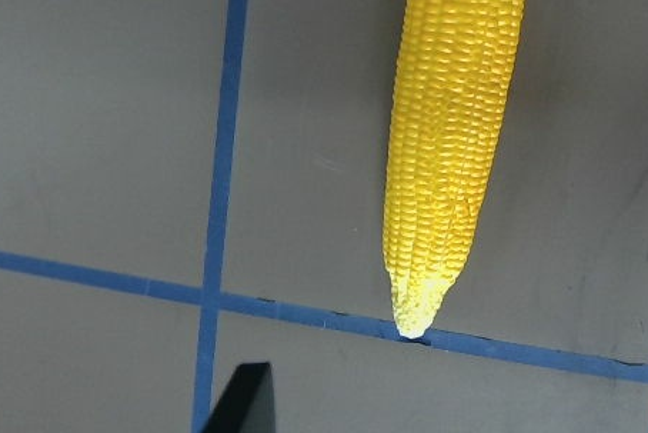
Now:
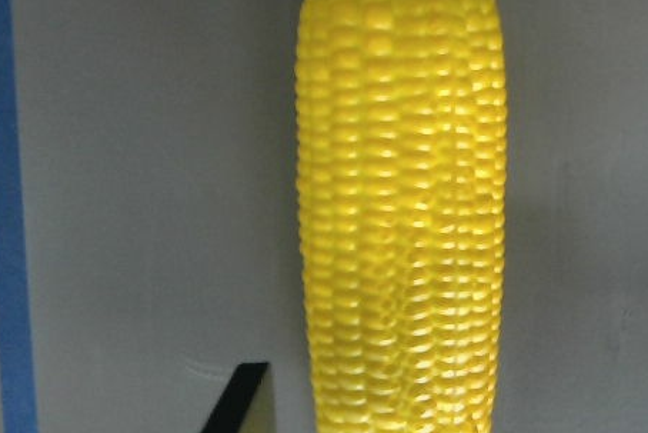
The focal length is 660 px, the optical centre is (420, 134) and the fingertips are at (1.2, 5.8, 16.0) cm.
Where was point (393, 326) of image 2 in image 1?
[434, 140]
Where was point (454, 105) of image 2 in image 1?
[486, 31]
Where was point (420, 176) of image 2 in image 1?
[461, 65]
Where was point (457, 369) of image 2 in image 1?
[463, 170]
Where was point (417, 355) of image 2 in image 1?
[443, 157]
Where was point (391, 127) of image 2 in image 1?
[451, 37]
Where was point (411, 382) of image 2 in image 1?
[438, 171]
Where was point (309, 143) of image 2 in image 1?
[407, 40]
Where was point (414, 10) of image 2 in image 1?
out of view
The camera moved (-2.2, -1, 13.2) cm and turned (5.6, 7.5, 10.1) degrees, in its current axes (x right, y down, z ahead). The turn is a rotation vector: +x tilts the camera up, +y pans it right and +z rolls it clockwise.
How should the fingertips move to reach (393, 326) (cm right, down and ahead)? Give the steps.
In image 1: (434, 140)
Lens distortion: small
Corrected for the turn = (434, 140) rotated by (-5.6, -7.5, -10.1) degrees = (354, 210)
Parallax in y = 210 − 326 = -116 px
Pixels from centre = 210 − 134 = 76 px
Depth = (focal length × move down − pixels from centre × move ahead) / parallax = (660 × (-1) − 76 × 13.2) / (-116) = (-660 − 1003.2) / (-116) = -1663.2 / (-116) = 14.3 cm
Right of the camera = (x − centre x) × depth / focal length = (393 − 420) × 14.3 / 660 = -0.6 cm
Down from the camera = (y − centre y) × depth / focal length = (326 − 134) × 14.3 / 660 = 4.2 cm
From the fingertips = (right, down, depth) − fingertips = (-0.6, 4.2, 14.3) − (1.2, 5.8, 16.0) = (-1.8, -1.6, -1.7) cm
Would closing now pinch that exact spot? no
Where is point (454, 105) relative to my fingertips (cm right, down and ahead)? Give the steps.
In image 1: (486, 31)
Lens distortion: small
Corrected for the turn = (486, 31) rotated by (-5.6, -7.5, -10.1) degrees = (386, 94)
Parallax in x = 386 − 454 = -68 px
Pixels from centre = 386 − 420 = -34 px
Depth = (focal length × move right − pixels from centre × move ahead) / parallax = (660 × (-2.2) − (-34) × 13.2) / (-68) = (-1452 − (-448.8)) / (-68) = -1003.2 / (-68) = 14.8 cm
Right of the camera = (x − centre x) × depth / focal length = (454 − 420) × 14.8 / 660 = 0.8 cm
Down from the camera = (y − centre y) × depth / focal length = (105 − 134) × 14.8 / 660 = -0.7 cm
From the fingertips = (right, down, depth) − fingertips = (0.8, -0.7, 14.8) − (1.2, 5.8, 16.0) = (-0.4, -6.5, -1.2) cm
Would closing now pinch that exact spot? no
